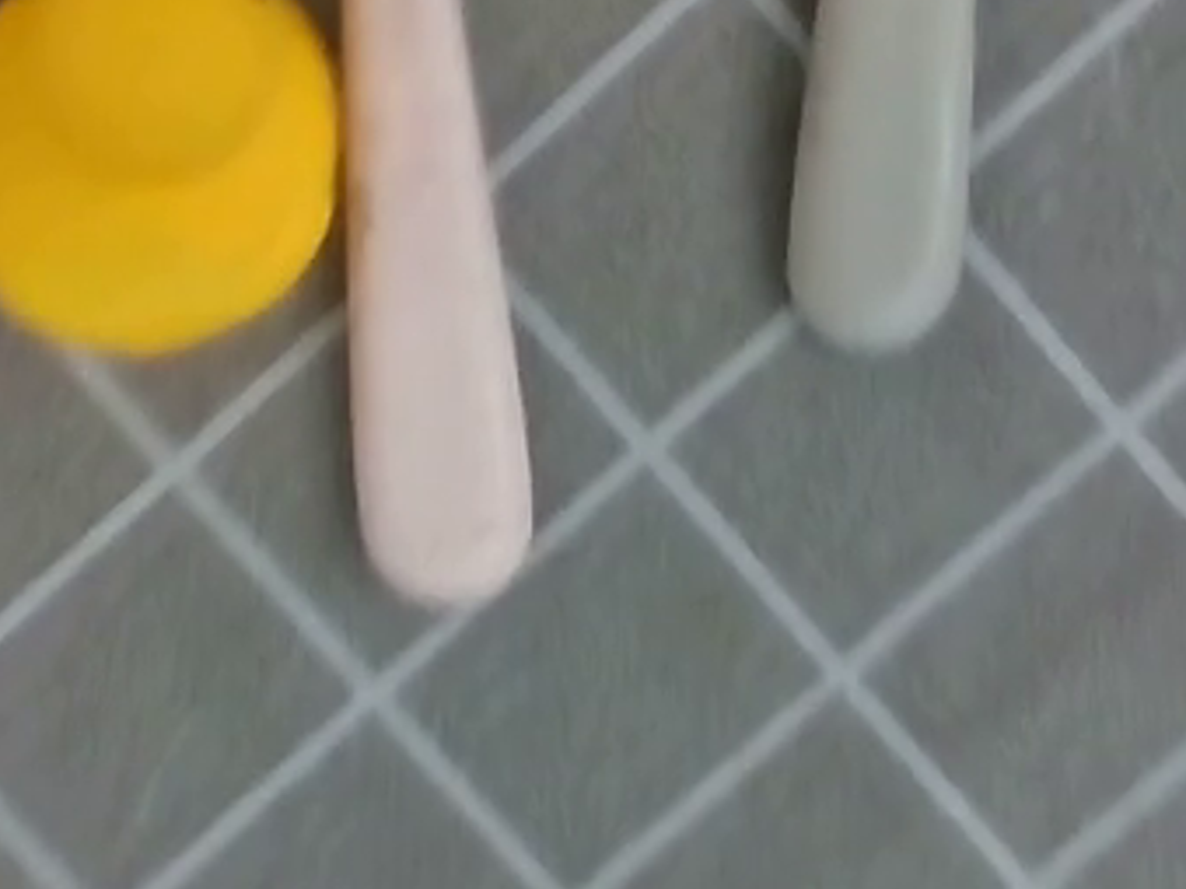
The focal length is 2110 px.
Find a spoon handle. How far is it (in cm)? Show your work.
Pixel: (428, 257)
Edges: (346, 241), (500, 231)
Size in the image = √((500 - 346)² + (241 - 231)²) = 154 px
Actual size ≈ 2.1 cm
Depth = focal length × actual size / size in the image = 2110 × 2.1 / 154 = 28.8 cm
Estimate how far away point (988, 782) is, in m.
0.299
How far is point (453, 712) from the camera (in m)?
0.302
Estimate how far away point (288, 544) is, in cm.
30.0
